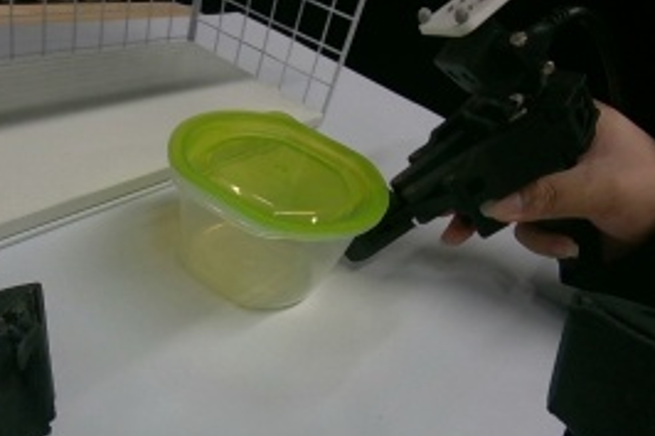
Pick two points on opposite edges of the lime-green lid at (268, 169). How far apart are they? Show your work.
Physical size ≈ 10.1 cm
Edge pixels: (181, 126), (375, 223)
Apparent size = √((375 - 181)² + (223 - 126)²) = 217 px
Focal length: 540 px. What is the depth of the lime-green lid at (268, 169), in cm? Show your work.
Depth = focal length × physical size / apparent size = 540 × 10.1 / 217 = 25.1 cm
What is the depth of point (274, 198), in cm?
27.6
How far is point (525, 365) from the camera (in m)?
0.286
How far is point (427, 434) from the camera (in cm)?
23.2
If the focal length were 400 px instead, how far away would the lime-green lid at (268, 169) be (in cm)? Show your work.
Depth = focal length × physical size / apparent size = 400 × 10.1 / 217 = 18.6 cm
